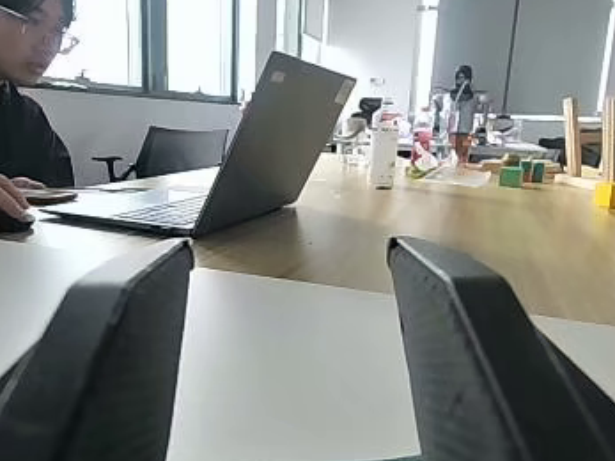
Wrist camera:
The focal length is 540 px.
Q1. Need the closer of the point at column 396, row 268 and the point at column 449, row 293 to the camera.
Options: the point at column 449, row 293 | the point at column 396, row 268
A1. the point at column 449, row 293

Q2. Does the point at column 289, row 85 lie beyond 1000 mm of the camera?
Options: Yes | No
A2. No

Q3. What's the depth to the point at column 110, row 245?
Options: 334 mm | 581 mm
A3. 581 mm

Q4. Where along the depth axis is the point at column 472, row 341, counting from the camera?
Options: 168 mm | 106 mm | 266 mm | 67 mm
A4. 67 mm

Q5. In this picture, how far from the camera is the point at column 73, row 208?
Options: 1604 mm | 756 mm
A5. 756 mm

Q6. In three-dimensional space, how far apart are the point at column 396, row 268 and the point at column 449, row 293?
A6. 28 mm

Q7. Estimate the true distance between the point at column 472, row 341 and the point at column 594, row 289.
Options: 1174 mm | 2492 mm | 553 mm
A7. 553 mm

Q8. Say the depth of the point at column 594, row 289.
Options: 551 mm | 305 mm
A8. 551 mm

